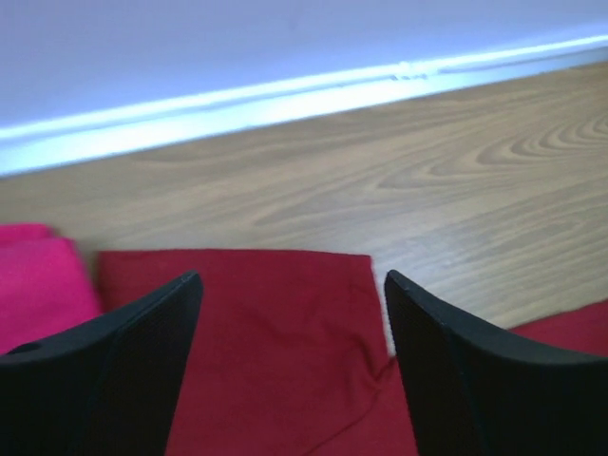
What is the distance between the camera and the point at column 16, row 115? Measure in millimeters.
241

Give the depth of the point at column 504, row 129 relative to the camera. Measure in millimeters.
315

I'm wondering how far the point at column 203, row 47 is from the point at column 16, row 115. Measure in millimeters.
132

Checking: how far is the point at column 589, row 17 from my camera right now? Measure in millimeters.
333

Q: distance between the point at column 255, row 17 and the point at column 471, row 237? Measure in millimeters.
220

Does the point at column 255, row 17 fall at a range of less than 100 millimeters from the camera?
No.

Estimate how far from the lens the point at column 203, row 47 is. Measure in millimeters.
231

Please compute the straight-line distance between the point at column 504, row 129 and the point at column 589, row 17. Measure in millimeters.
138

